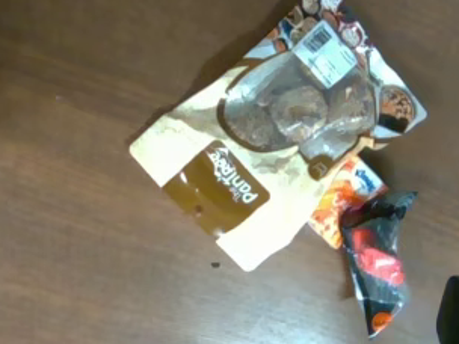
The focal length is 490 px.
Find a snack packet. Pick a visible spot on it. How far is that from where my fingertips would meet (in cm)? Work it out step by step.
Where the fingertips would meet: pixel (198, 307), depth ≈ 9.5 cm
Snack packet: pixel (370, 221), depth ≈ 44.1 cm
Forward = object depth - fingertip depth = 44.1 - 9.5 = 34.6 cm
Right of the fingertips ≈ 15.1 cm
Down from the fingertips ≈ 4.5 cm
Total distance = √(forward² + right² + down²) = √(34.6² + 15.1² + 4.5²) = 38.0 cm
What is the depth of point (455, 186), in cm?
49.7
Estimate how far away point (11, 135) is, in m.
0.407
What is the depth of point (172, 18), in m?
0.426
